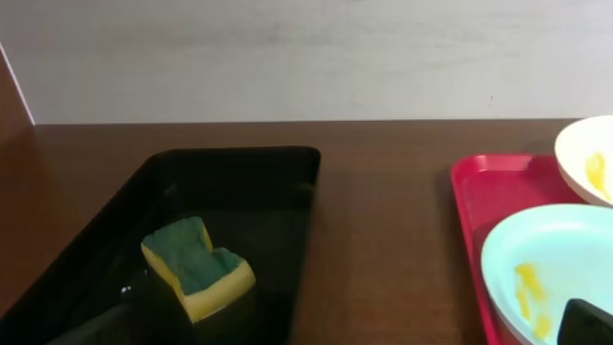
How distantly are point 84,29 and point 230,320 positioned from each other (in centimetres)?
49.1

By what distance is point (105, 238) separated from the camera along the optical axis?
0.377 m

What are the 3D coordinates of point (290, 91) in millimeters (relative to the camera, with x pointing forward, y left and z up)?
(615, 21, 116)

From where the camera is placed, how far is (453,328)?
0.286m

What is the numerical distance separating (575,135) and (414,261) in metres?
0.254

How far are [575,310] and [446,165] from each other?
1.331ft

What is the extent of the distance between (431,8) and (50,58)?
21.04 inches

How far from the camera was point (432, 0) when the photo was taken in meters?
0.526

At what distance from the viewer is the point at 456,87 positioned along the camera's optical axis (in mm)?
575

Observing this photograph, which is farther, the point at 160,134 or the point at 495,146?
the point at 160,134

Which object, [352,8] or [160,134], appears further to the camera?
[160,134]

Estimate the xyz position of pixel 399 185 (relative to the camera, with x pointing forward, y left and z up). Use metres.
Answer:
(0.447, -0.100, -0.014)

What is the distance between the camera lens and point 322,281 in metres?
0.338

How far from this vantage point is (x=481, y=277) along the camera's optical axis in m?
0.320

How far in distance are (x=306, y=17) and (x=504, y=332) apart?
0.442 m

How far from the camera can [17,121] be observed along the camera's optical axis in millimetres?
676

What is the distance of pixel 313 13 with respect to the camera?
55.7cm

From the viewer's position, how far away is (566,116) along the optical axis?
57.0 centimetres

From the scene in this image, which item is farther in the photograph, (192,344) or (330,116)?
(330,116)

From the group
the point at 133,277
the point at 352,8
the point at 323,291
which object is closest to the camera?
the point at 323,291

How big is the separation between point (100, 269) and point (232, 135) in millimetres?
281

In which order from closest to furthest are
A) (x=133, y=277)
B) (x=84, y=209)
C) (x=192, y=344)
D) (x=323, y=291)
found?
(x=192, y=344) → (x=323, y=291) → (x=133, y=277) → (x=84, y=209)

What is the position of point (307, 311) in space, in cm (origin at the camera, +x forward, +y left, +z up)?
(31.3, -0.2, -10.2)
